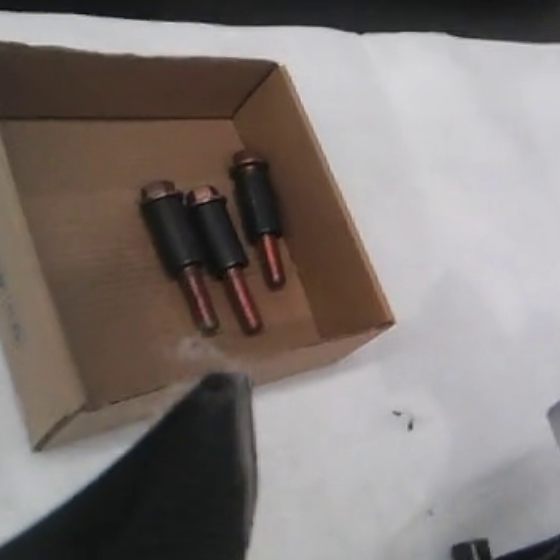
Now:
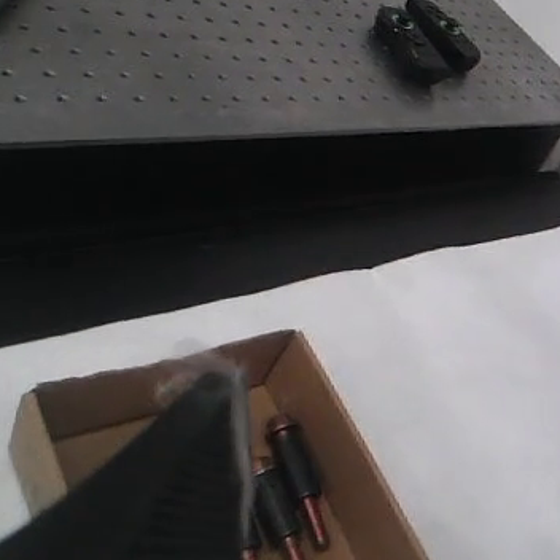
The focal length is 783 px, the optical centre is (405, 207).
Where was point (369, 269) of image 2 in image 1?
[358, 34]
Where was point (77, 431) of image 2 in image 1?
[26, 116]
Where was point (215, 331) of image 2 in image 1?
[186, 44]
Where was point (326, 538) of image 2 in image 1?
[282, 277]
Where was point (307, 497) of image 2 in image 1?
[267, 233]
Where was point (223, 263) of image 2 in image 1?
out of view
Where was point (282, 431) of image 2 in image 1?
[248, 166]
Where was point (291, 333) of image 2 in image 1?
[273, 66]
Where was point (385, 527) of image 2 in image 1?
[347, 275]
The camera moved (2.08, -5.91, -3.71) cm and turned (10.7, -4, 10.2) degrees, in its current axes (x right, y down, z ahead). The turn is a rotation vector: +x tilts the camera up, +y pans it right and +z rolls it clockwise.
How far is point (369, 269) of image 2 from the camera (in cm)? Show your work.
Same point in image 1: (358, 34)
Lens distortion: small
Corrected for the turn = (358, 34) rotated by (-10.7, 4, -10.2) degrees = (397, 188)
Shift in y = 188 - 269 = -81 px
Pixels from centre = 188 - 207 = -19 px
Depth = (focal length * move down - pixels from centre * move ahead) / shift = (783 * (-5.91) - (-19) * (-3.71)) / (-81) = (-4627.53 - 70.49) / (-81) = -4698.02 / (-81) = 58.0 cm
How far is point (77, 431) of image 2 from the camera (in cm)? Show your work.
Same point in image 1: (26, 116)
Lens distortion: small
Corrected for the turn = (26, 116) rotated by (-10.7, 4, -10.2) degrees = (93, 325)
Shift in y = 325 - 431 = -106 px
Pixels from centre = 325 - 207 = 118 px
Depth = (focal length * move down - pixels from centre * move ahead) / shift = (783 * (-5.91) - 118 * (-3.71)) / (-106) = (-4627.53 - (-437.78)) / (-106) = -4189.75 / (-106) = 39.5 cm
